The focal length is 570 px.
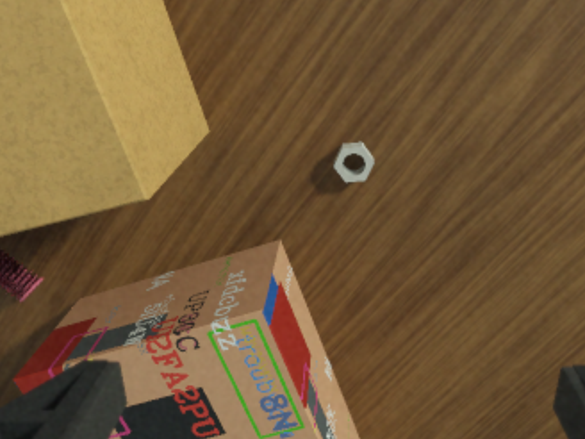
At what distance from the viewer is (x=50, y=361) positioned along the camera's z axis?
0.820ft

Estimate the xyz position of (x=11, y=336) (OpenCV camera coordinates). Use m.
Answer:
(-0.151, 0.064, 0.322)

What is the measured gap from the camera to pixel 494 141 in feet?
0.854

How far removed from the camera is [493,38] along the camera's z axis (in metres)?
0.244

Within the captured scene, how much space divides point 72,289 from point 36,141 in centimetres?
14.6

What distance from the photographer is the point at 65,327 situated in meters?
0.279

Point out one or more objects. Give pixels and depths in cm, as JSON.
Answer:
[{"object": "box", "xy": [34, 113], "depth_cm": 17.7}, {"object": "nut", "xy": [354, 173], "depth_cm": 26.6}]

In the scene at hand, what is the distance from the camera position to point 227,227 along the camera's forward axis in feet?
0.944

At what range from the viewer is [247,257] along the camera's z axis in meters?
0.280

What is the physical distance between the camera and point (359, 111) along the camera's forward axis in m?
0.261

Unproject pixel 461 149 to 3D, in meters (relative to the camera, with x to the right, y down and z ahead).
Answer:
(0.079, -0.033, 0.263)

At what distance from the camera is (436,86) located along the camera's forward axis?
0.832ft
